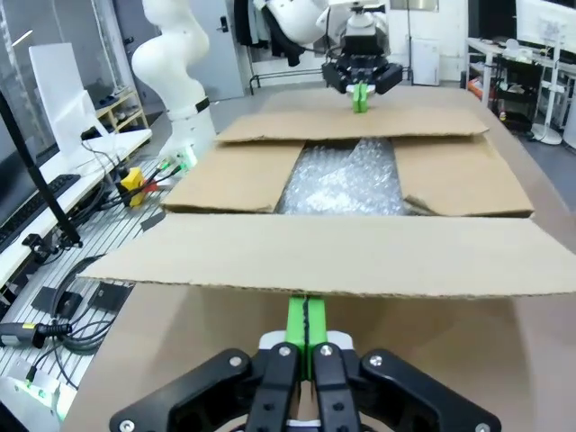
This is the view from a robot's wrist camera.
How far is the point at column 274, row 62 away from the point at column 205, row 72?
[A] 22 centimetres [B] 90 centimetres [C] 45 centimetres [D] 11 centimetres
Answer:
B
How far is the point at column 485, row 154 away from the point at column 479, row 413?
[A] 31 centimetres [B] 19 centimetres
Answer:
A
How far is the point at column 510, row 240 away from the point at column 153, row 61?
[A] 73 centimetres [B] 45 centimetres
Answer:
A
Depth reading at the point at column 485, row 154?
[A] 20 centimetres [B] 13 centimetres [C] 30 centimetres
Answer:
C
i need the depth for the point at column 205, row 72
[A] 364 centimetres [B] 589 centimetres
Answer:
A
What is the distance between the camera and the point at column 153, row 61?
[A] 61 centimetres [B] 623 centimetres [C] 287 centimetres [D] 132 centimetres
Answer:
A
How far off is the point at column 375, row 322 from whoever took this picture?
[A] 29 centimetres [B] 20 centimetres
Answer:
A
